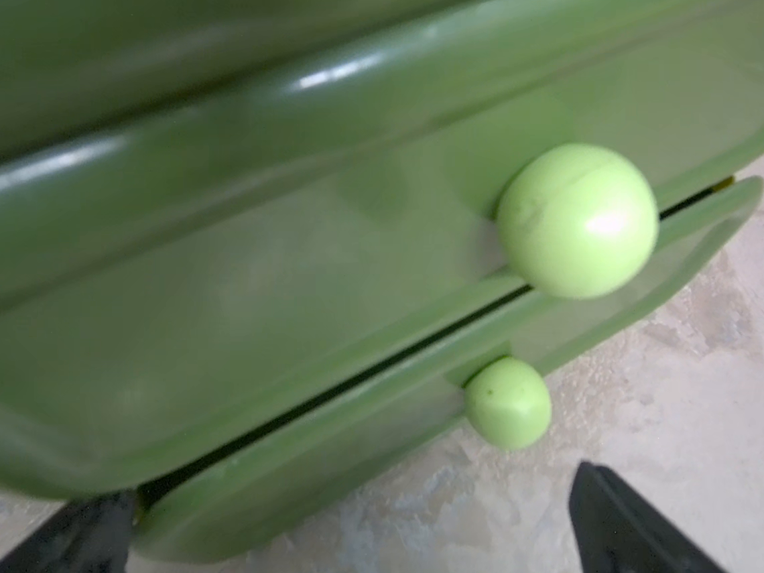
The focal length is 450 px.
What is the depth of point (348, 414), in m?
0.101
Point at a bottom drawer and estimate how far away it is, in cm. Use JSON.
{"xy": [364, 472], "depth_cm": 14.4}
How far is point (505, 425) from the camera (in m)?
0.122
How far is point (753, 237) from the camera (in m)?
0.201
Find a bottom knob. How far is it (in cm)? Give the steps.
Position in the image: (508, 402)
Endpoints: (478, 373), (541, 436)
Apparent size = sqrt((541 - 478)^2 + (436 - 373)^2) = 89 px
Physical size ≈ 2.3 cm
Distance from the camera = focal length * physical size / apparent size = 450 * 2.3 / 89 = 11.6 cm
